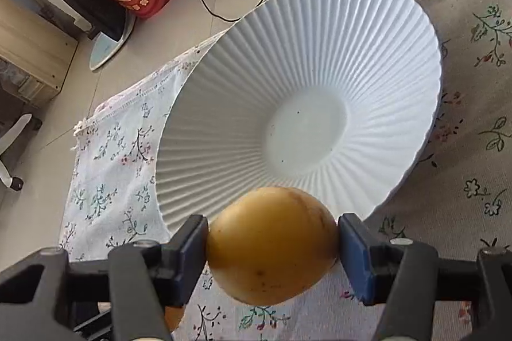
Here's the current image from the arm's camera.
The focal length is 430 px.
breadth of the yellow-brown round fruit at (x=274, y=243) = 42 millimeters.
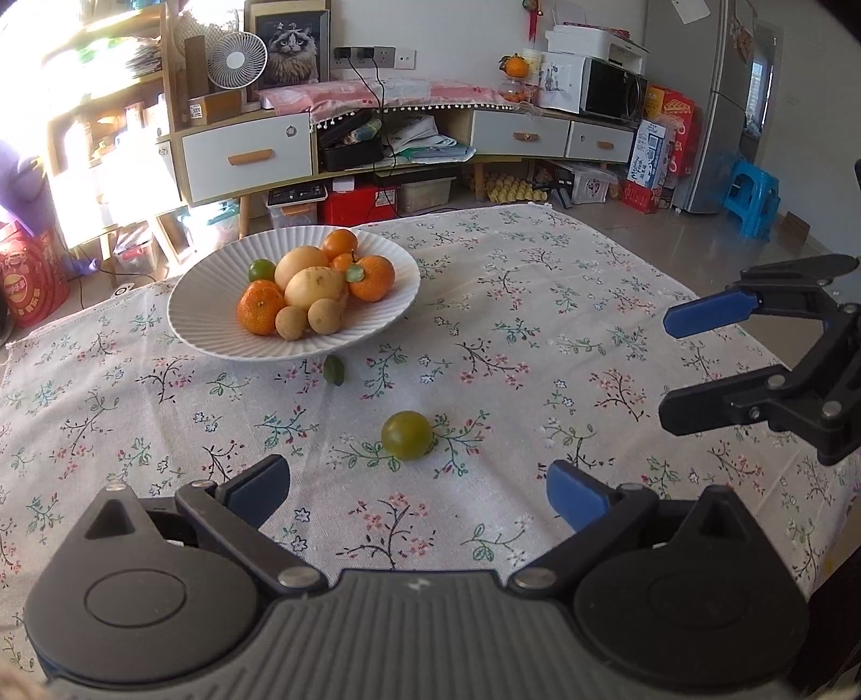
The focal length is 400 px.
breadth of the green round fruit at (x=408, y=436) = 30 millimeters.
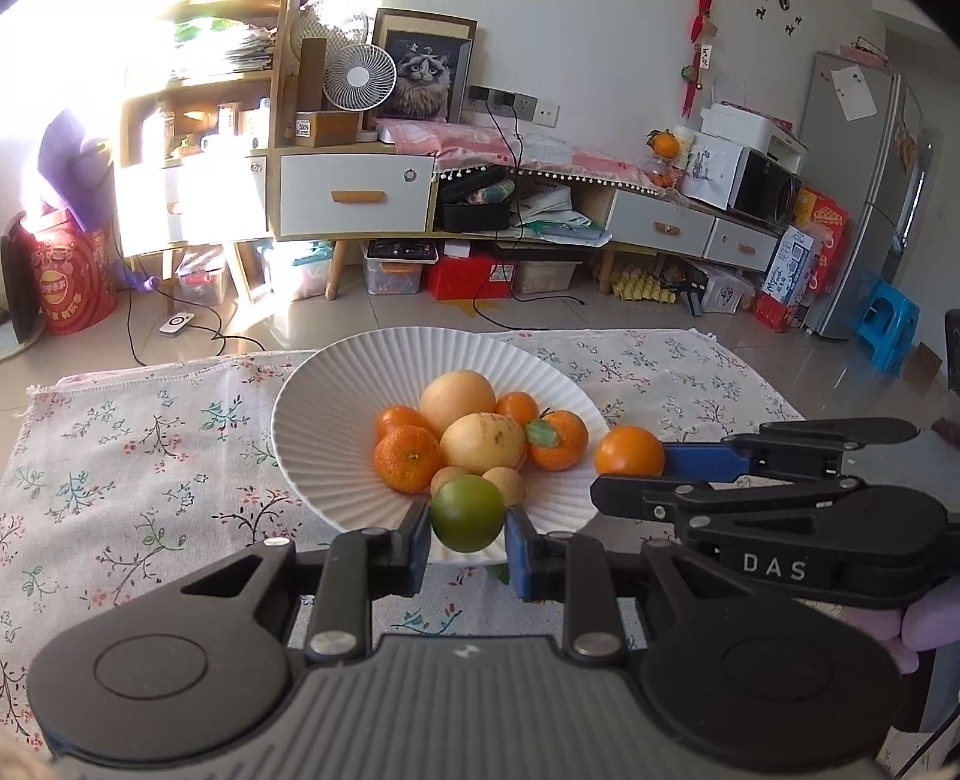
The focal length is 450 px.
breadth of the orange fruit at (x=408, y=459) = 35 millimeters.
